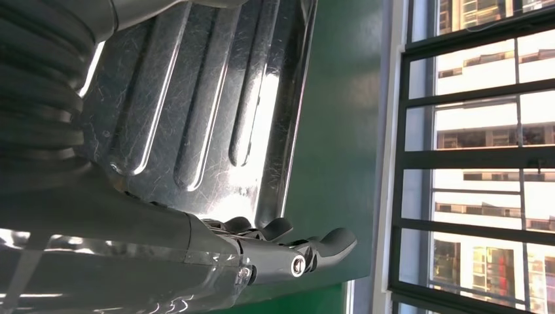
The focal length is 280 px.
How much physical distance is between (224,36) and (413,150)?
3094 mm

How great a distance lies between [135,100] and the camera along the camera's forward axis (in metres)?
0.181

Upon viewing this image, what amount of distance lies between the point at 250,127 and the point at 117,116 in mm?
111

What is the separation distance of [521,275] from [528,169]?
0.875 m

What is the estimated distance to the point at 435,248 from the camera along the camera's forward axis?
2702 millimetres

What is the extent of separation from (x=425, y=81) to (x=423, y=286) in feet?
6.992

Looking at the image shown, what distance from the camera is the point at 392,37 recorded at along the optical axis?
118.90 inches

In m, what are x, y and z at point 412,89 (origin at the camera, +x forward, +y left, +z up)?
(3.084, -1.490, 0.779)

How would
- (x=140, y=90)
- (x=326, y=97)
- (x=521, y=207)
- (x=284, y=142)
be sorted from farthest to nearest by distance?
(x=521, y=207) > (x=326, y=97) > (x=284, y=142) > (x=140, y=90)

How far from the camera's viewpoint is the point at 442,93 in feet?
9.707

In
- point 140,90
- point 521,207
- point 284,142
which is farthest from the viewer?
point 521,207

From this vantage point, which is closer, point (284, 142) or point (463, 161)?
point (284, 142)

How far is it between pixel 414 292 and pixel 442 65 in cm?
235.4

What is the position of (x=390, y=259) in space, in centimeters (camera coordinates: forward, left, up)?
(280.4, -113.3, -99.3)

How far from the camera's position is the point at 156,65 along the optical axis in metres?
0.193

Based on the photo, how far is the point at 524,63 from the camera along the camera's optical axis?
2.571m

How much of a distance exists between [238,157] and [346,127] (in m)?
0.375

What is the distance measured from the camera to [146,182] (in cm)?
18.5

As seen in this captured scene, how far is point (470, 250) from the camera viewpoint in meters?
2.525

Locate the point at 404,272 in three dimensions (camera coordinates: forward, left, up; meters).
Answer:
(2.801, -1.271, -1.125)

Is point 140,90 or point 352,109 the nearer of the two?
point 140,90

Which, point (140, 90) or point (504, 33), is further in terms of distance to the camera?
point (504, 33)

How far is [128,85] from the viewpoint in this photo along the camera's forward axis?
0.586ft
